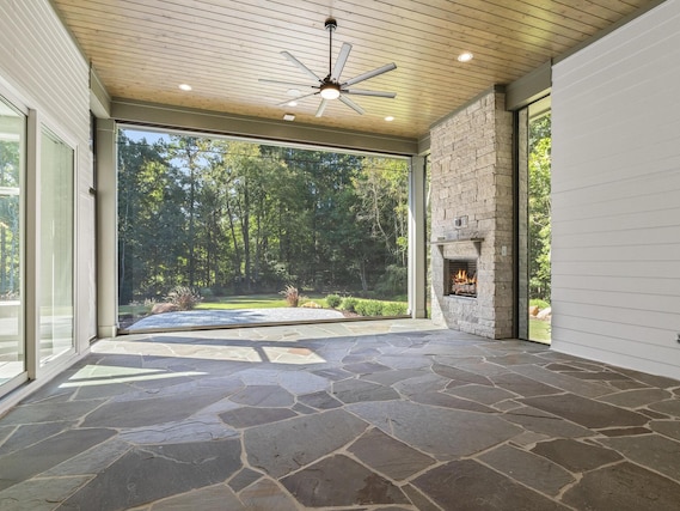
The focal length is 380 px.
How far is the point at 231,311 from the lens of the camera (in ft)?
22.3

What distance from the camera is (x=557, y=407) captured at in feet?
9.47

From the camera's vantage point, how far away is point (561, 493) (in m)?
1.80

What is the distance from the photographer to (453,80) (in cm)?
529

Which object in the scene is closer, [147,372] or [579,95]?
[147,372]

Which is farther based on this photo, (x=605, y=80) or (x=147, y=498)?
(x=605, y=80)

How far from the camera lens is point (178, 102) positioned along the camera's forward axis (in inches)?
231

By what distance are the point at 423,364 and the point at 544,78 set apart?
3962mm

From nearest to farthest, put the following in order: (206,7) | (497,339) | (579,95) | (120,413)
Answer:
1. (120,413)
2. (206,7)
3. (579,95)
4. (497,339)

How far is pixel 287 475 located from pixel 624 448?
195cm

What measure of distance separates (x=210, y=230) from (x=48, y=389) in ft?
12.2

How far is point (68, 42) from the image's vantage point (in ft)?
13.1

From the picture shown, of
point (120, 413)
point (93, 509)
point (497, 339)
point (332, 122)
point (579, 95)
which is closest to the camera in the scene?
point (93, 509)

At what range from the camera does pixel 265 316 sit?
6945 mm

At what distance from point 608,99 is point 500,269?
7.78 feet

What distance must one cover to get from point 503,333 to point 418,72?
3.78 m

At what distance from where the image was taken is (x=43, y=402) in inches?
117

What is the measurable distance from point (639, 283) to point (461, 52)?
10.4 ft

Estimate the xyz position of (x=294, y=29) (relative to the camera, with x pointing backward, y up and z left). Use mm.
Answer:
(-4013, 2378, 481)

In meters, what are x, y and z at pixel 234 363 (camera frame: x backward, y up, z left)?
(-4.17, -1.18, 1.16)

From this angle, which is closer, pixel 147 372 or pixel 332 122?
pixel 147 372

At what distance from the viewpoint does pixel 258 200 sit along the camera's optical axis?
706 cm

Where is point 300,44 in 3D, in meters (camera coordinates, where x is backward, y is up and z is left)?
(-4.33, 2.39, 0.45)
